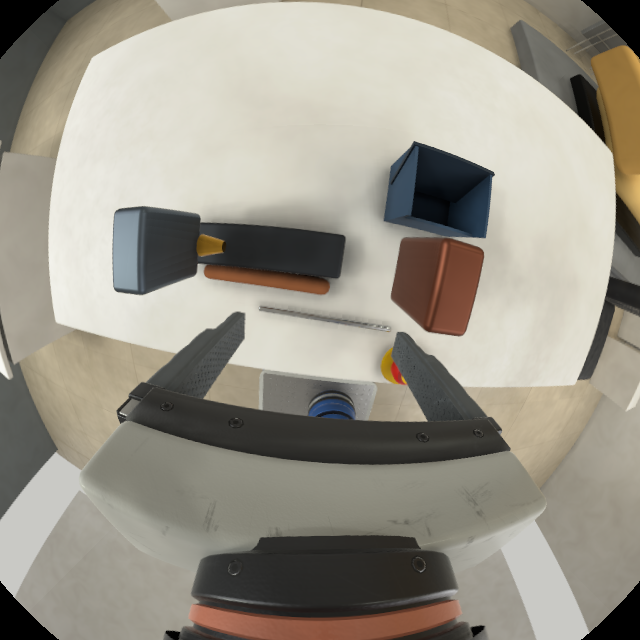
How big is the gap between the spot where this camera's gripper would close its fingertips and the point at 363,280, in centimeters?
23.6

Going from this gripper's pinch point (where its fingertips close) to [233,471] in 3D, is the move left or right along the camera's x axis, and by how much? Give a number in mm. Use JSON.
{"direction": "left", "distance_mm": 21}

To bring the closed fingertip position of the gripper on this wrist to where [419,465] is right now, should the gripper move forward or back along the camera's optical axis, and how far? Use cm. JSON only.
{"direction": "back", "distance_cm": 15.1}

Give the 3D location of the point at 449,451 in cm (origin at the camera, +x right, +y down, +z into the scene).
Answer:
(4.0, 4.1, 6.3)

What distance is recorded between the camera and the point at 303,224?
0.388 meters

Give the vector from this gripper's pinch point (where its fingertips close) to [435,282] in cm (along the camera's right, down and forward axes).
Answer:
(10.1, -4.6, -0.6)

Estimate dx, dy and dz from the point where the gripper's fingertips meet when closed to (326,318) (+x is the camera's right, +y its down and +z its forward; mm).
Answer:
(11, -16, 221)

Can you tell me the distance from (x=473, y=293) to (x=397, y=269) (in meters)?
0.122

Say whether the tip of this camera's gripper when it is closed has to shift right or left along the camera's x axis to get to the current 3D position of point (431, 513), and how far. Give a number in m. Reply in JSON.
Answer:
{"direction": "right", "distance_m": 0.026}

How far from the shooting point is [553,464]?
192.5 centimetres

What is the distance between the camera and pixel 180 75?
274mm

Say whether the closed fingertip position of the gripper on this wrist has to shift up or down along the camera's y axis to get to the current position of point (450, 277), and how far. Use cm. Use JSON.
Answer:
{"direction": "up", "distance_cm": 5.0}

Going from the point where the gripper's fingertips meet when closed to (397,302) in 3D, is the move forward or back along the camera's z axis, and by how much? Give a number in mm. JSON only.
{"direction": "forward", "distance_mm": 88}

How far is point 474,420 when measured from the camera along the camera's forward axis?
3.06 inches

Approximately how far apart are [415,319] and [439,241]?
0.081 metres

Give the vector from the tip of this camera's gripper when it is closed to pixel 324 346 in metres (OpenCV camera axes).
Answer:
(0.008, 0.036, 0.248)

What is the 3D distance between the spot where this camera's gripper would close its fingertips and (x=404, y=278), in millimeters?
136

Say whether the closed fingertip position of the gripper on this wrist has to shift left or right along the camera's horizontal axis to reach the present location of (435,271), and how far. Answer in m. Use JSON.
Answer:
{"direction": "right", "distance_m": 0.102}

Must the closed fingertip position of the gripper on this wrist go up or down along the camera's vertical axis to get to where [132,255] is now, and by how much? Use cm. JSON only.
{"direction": "up", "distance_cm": 7.5}

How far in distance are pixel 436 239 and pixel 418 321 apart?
0.080 meters
